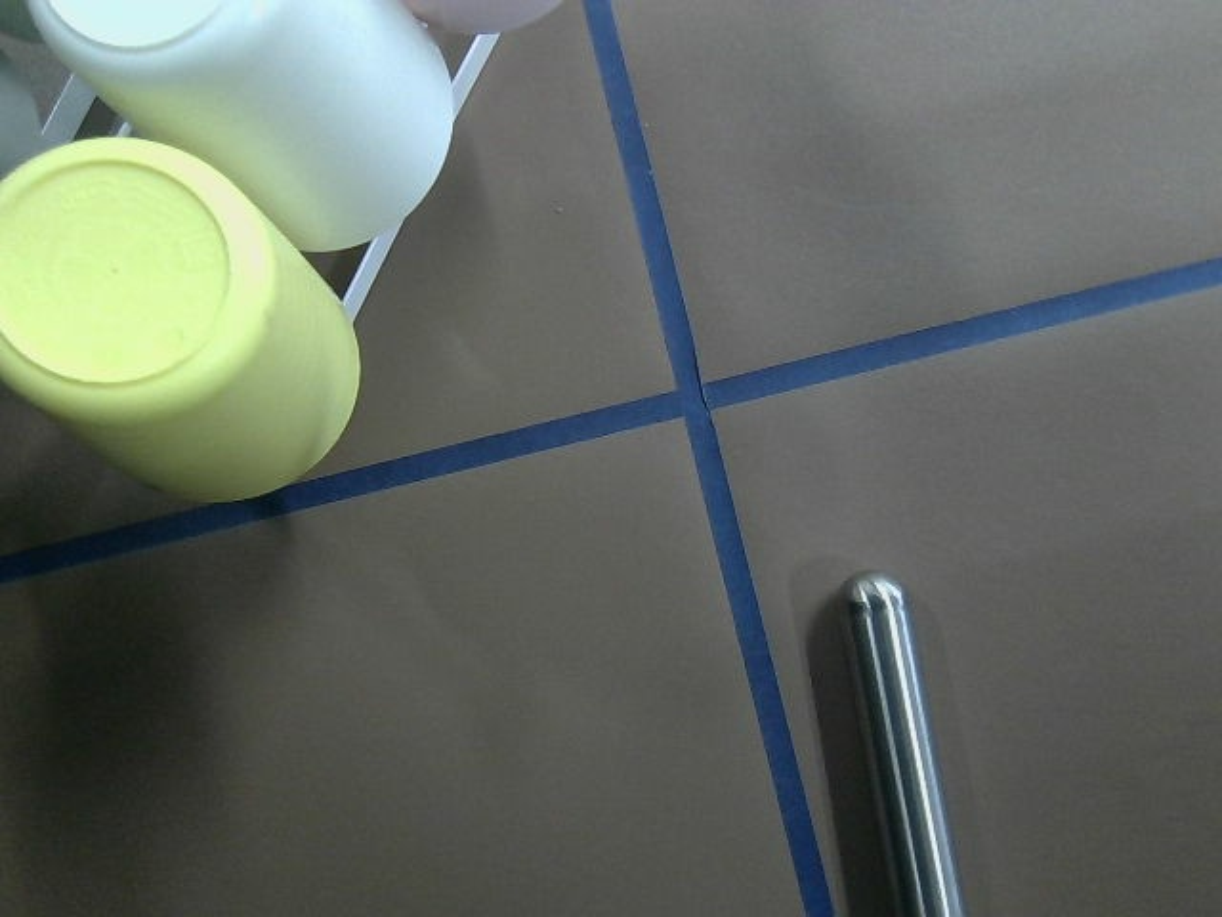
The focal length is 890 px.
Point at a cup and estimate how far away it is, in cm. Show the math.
Position in the image: (167, 325)
Endpoints: (78, 434), (248, 202)
Apparent span = √((248 - 78)² + (434 - 202)²) = 288 px
True span ≈ 5.6 cm
Depth = focal length × true span / apparent span = 890 × 5.6 / 288 = 17.3 cm
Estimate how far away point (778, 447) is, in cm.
31.7
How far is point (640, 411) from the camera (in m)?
0.320
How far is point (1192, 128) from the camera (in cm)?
31.3
